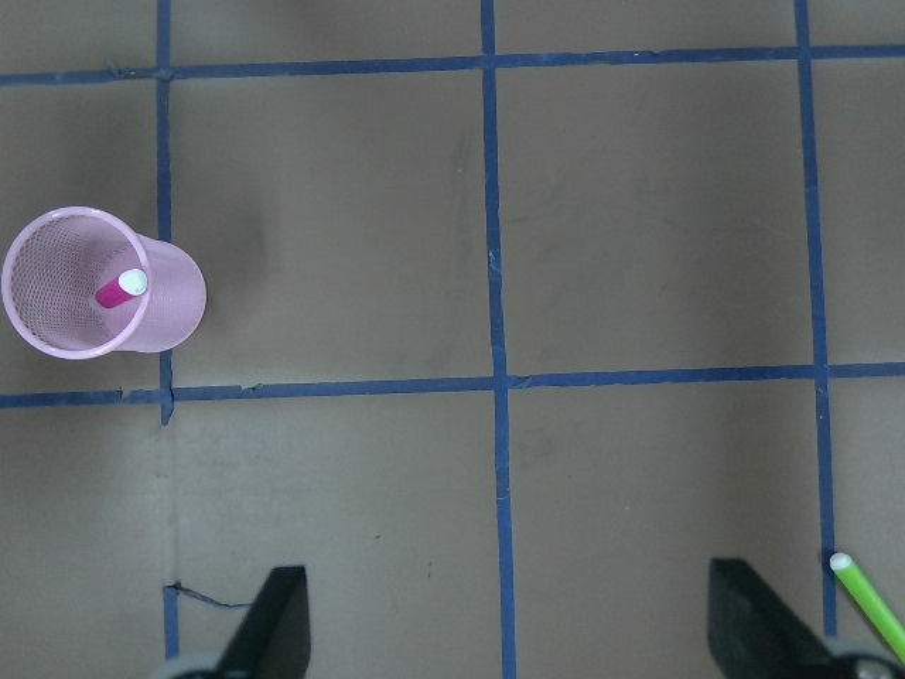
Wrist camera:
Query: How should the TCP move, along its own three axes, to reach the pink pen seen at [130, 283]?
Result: 19.7 cm left, then 6.5 cm up, then 22.0 cm forward
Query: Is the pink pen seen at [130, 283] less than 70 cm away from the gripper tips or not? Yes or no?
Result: yes
